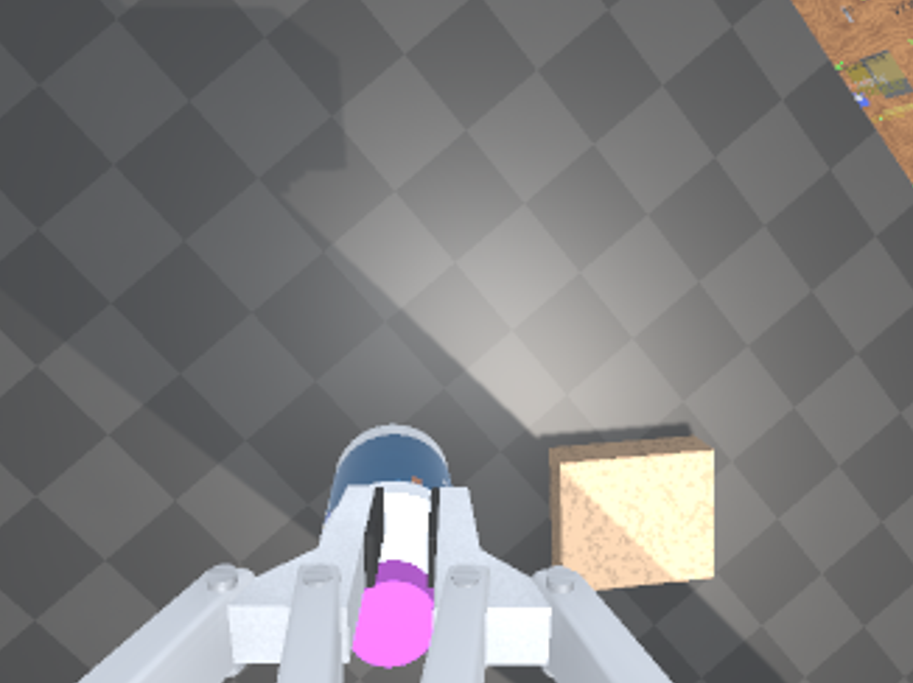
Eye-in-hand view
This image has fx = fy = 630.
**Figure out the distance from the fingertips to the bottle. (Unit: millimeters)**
100 millimetres away.

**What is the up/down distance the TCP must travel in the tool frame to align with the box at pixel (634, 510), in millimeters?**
That's 109 millimetres down, gripper frame.

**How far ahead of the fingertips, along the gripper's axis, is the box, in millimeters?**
157 millimetres from the fingertips.

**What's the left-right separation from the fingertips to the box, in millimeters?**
97 millimetres to the right, approximately.

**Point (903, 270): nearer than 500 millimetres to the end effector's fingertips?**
Yes.

